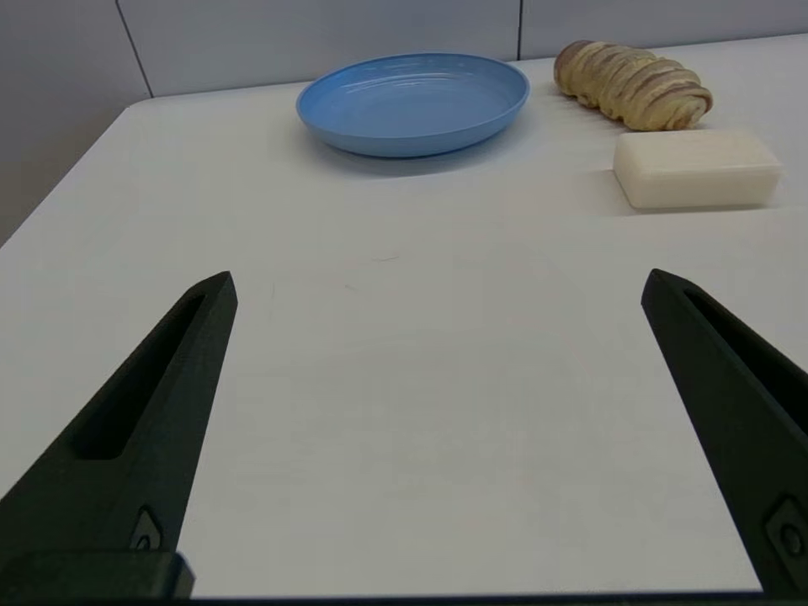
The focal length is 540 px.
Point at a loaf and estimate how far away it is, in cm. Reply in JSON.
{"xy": [624, 81], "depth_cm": 42.9}
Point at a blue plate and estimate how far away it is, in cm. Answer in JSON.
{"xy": [403, 106], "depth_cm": 50.6}
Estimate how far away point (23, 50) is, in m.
0.564
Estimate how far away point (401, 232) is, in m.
0.355
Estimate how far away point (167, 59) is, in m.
0.578
